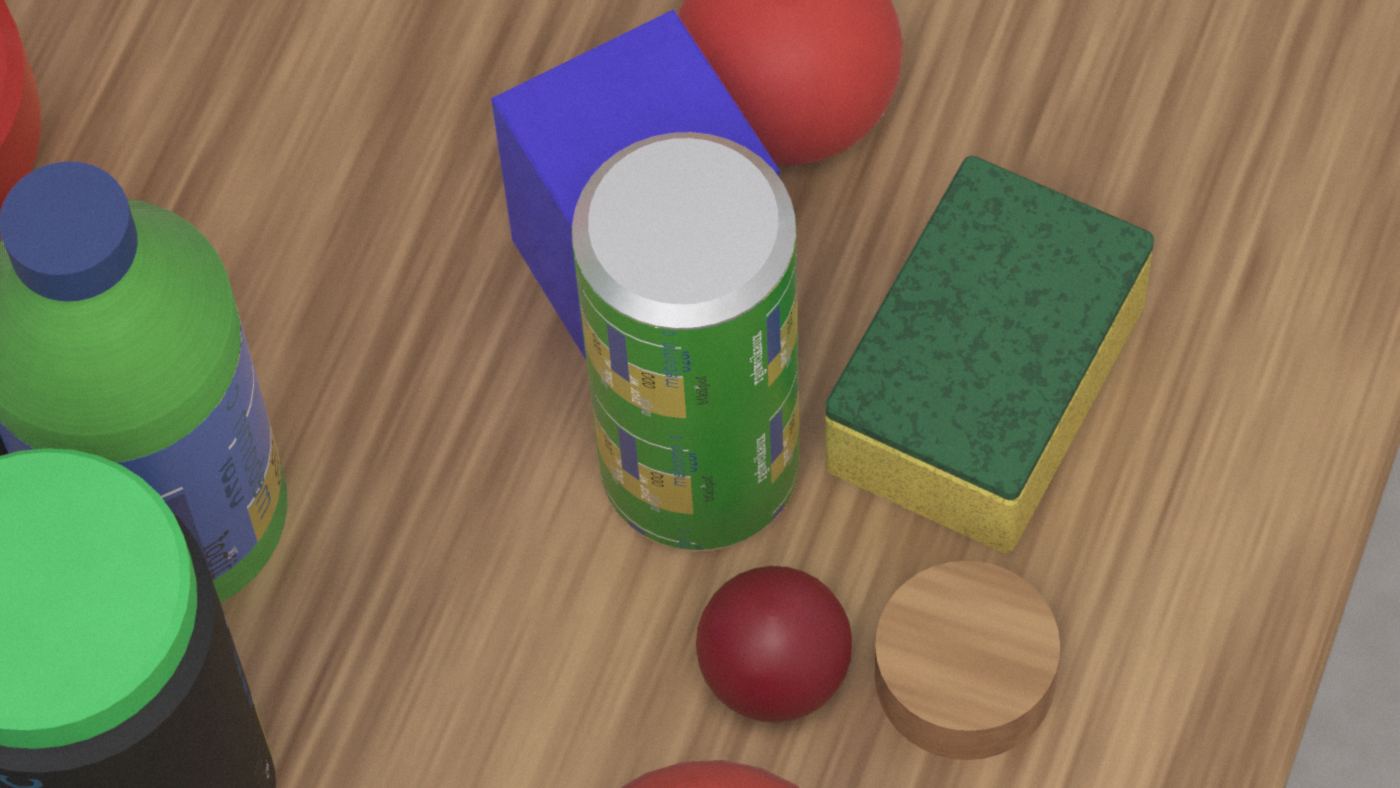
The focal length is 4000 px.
What's the camera depth reading for the ball at pixel 774,644? Tell me briefly.
Roughly 99.8 centimetres.
If I'm looking through this camera, how far away is the point at 131,364? Tell me briefly.
Roughly 94.3 centimetres from the viewpoint.
Estimate the camera's range to the cylinder at pixel 966,660. Tell me briefly.
Around 101.4 centimetres.
